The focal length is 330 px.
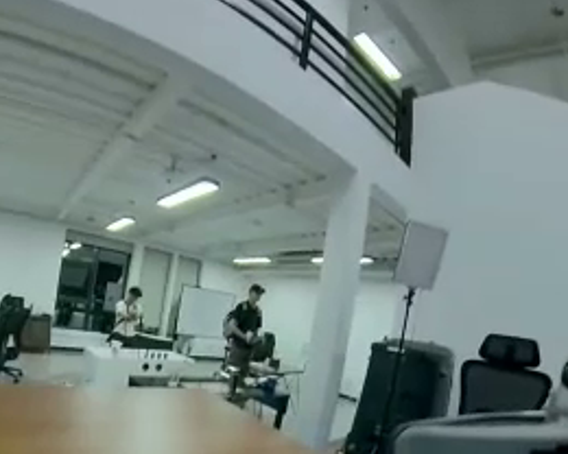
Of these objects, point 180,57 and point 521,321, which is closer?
point 180,57

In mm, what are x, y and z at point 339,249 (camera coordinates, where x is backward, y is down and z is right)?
(-2667, 173, 443)

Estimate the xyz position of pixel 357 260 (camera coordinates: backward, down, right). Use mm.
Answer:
(-2679, 258, 590)

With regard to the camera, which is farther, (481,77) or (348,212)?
(481,77)

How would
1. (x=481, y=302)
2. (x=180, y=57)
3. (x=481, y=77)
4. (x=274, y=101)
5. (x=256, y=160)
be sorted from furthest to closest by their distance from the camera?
1. (x=481, y=77)
2. (x=256, y=160)
3. (x=481, y=302)
4. (x=274, y=101)
5. (x=180, y=57)

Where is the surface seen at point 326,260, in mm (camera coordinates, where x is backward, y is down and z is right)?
(-2715, 267, 348)

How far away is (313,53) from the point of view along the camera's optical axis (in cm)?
278.9

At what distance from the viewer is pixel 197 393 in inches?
40.73

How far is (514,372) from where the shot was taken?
1610 mm

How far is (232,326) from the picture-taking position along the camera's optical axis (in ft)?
14.029

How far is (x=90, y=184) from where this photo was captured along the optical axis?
12.674ft

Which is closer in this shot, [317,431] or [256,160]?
[317,431]

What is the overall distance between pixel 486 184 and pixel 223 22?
2560mm

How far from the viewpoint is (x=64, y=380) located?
3.648 metres

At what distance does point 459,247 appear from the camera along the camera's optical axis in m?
3.000

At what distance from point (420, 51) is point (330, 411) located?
14.689 feet

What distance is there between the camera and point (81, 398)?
0.722m

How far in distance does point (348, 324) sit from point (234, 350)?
2236 mm

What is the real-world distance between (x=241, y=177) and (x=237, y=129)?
100.7cm

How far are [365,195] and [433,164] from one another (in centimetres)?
110.5

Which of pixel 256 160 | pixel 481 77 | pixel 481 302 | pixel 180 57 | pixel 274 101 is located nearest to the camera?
pixel 180 57

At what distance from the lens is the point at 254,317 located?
4397mm

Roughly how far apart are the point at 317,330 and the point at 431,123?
2564mm
